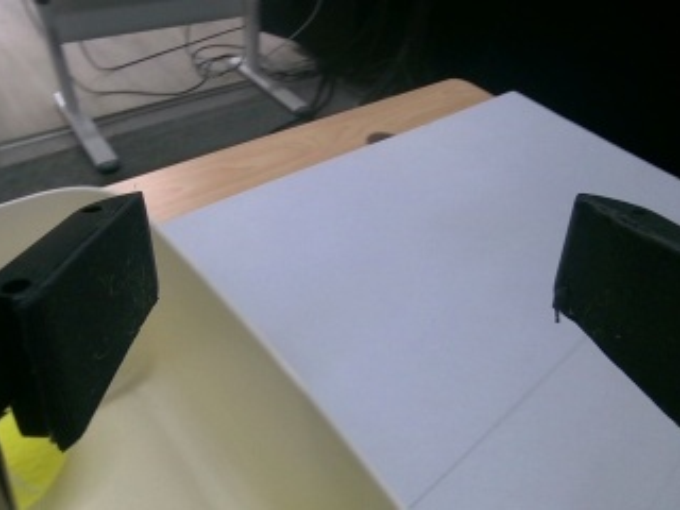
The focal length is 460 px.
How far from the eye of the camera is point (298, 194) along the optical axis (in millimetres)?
457

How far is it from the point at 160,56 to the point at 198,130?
660mm

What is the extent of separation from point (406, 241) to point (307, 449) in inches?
11.09

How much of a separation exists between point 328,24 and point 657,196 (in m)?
1.667

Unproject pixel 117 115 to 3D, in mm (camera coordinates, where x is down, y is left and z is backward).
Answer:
(-524, 835, -1703)

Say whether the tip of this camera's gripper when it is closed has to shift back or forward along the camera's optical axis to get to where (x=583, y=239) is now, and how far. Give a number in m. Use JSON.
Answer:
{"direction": "back", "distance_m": 0.021}

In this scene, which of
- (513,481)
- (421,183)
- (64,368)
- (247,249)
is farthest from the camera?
(421,183)

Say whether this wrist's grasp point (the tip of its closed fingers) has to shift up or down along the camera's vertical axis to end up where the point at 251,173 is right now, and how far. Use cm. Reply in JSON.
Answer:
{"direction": "up", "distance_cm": 8.5}

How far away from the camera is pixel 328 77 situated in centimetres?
211.1

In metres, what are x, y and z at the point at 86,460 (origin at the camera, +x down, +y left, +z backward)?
(0.118, 0.146, -0.259)

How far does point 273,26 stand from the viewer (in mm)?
2058

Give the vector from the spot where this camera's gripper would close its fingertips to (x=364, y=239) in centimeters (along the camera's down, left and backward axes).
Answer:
(-1.0, -2.1, -31.9)

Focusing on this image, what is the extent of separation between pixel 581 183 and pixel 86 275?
579 millimetres

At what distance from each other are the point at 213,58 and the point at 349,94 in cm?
67.4

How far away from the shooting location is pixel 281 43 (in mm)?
2321

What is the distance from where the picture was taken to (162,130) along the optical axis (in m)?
1.678

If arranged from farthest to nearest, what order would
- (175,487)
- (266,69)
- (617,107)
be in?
(266,69), (617,107), (175,487)

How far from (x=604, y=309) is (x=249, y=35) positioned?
210.1cm

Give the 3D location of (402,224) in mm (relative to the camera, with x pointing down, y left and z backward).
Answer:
(-30, -60, -449)

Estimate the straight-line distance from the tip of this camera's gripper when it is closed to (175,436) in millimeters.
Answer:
226

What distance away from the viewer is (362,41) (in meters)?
1.835

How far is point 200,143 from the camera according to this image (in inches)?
65.09

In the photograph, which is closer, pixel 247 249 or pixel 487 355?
pixel 487 355

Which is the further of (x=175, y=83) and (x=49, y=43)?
(x=175, y=83)

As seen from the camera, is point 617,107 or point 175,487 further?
point 617,107

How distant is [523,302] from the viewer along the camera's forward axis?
1.309ft

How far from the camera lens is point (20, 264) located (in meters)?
0.065
